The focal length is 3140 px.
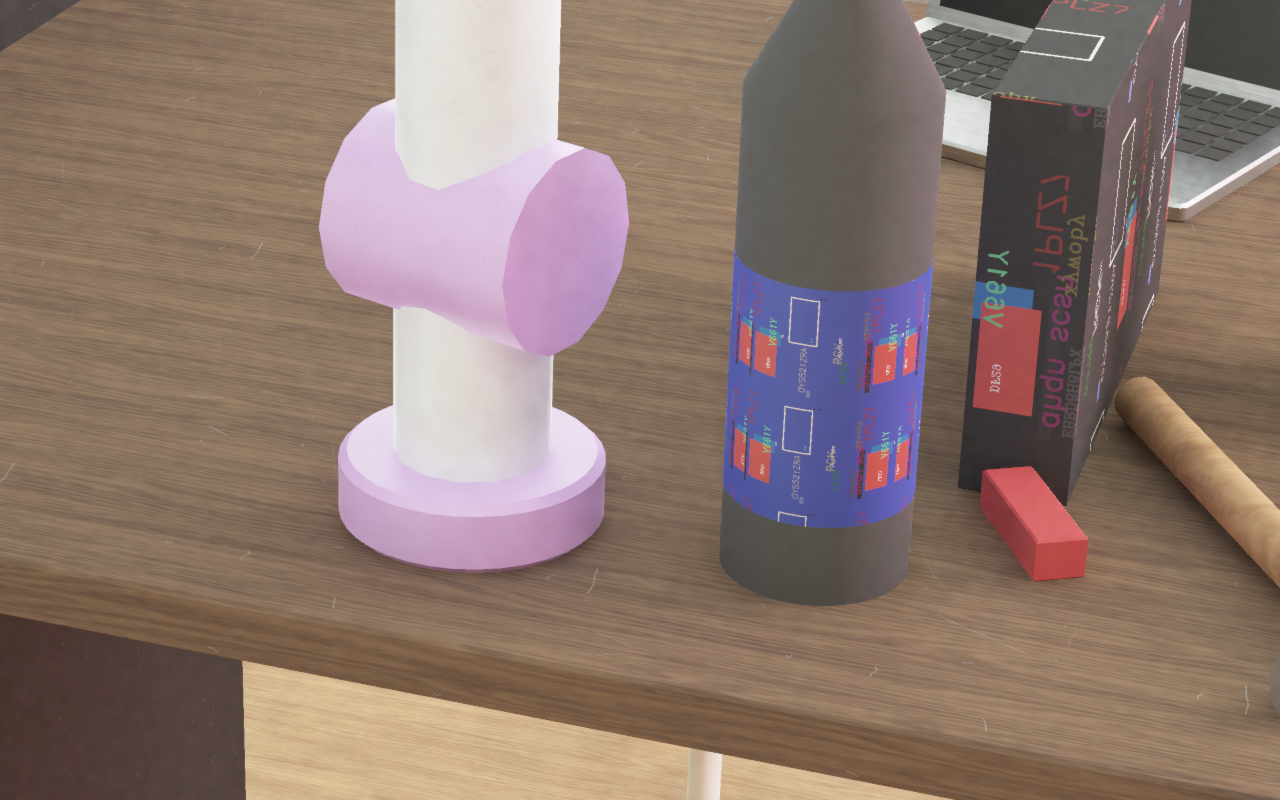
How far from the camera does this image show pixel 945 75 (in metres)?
2.037

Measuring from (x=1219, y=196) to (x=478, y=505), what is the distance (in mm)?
645

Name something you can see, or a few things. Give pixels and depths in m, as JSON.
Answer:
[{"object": "box", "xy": [1070, 231], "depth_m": 1.458}]

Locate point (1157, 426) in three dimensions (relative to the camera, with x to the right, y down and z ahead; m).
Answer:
(0.256, 0.013, 1.553)

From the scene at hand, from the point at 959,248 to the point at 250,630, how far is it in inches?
22.37

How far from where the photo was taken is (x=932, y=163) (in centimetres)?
135.1

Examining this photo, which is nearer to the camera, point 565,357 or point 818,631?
point 818,631

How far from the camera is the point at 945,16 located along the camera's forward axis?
2.136 meters

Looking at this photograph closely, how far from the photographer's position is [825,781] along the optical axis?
2.949 m

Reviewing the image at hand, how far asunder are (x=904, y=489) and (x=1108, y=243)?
0.596 feet

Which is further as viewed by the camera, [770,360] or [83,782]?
[83,782]

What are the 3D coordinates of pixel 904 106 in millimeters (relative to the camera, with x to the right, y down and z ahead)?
(112, -124, 1326)

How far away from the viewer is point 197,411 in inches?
62.17

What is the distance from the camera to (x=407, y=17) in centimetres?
136.2

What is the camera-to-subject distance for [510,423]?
1435 mm

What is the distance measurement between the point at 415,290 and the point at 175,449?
0.203 m

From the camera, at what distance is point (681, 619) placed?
140.4 cm

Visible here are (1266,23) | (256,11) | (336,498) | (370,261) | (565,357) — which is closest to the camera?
(370,261)
